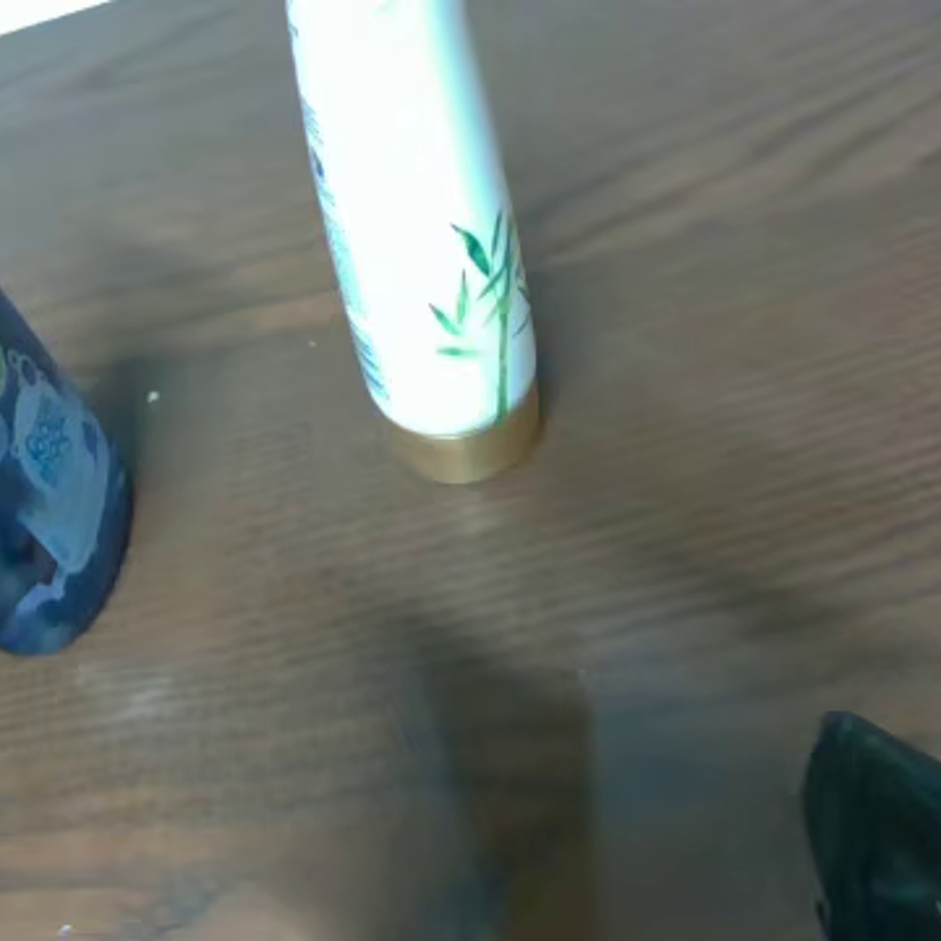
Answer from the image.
Prompt: Distance between end-effector fingertips and the bottle seen at (406, 168)? (Unit: mm)
Response: 123 mm.

